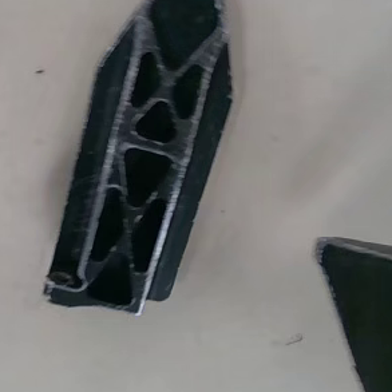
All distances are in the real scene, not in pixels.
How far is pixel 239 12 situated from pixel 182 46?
0.02m

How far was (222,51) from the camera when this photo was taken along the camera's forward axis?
9.8 centimetres

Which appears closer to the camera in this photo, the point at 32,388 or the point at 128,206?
the point at 128,206

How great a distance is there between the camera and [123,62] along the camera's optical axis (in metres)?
0.10

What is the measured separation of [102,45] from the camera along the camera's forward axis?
112 millimetres

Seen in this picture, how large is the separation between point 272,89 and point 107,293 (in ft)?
0.18

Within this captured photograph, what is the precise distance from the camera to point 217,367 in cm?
13.4

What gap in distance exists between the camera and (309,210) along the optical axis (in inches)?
4.72

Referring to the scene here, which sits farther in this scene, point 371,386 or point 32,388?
point 32,388

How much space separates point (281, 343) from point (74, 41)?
0.08 meters

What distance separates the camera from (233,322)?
129 mm

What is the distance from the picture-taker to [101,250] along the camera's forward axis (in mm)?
102

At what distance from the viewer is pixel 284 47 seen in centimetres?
11.0

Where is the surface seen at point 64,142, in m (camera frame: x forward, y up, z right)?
(0.120, 0.012, -0.031)

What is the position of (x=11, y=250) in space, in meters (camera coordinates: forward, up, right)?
(0.129, -0.014, -0.047)

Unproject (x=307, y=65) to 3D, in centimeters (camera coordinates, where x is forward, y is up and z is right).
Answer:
(11.1, 2.6, 2.2)

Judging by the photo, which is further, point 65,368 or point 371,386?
point 65,368

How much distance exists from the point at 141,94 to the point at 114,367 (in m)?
0.08

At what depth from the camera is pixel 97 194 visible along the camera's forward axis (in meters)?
0.10

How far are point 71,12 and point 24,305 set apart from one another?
0.244 feet

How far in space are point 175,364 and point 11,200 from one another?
5.9cm
